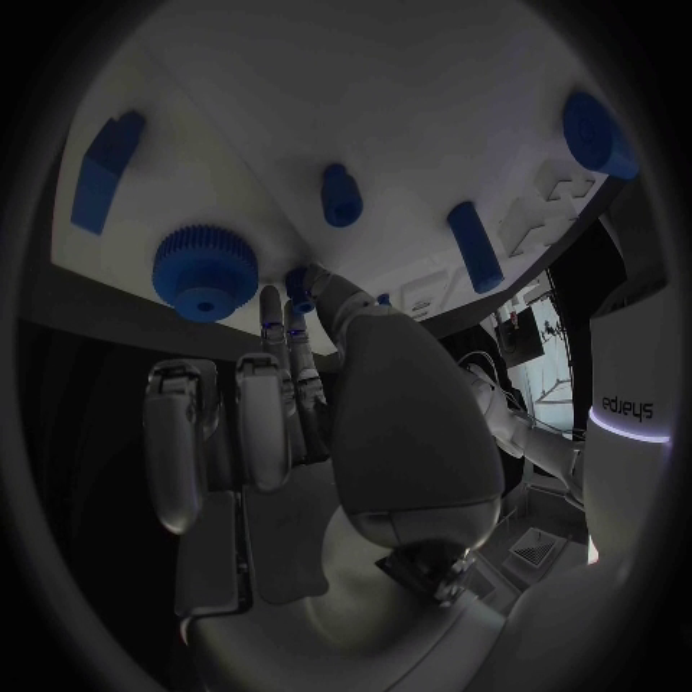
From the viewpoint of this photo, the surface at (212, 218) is 7cm away.
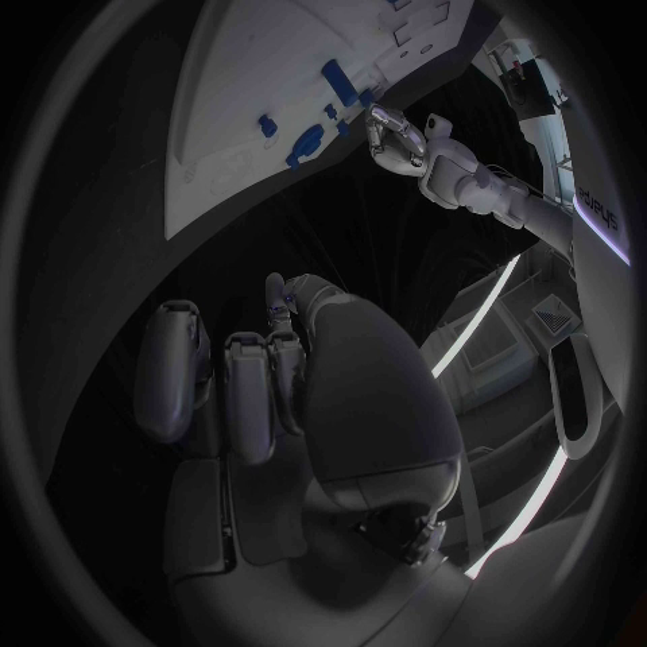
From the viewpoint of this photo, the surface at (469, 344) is 148cm away.
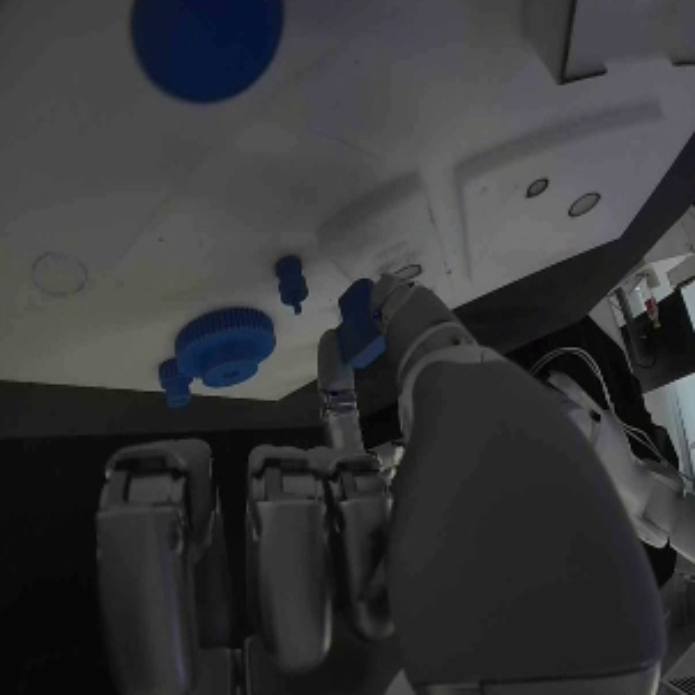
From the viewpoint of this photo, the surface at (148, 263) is 12cm away.
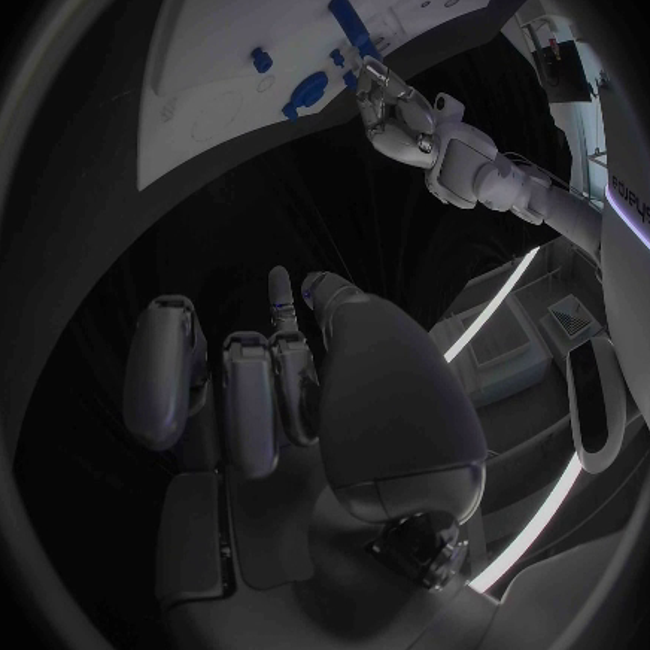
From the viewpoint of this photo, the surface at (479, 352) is 157cm away.
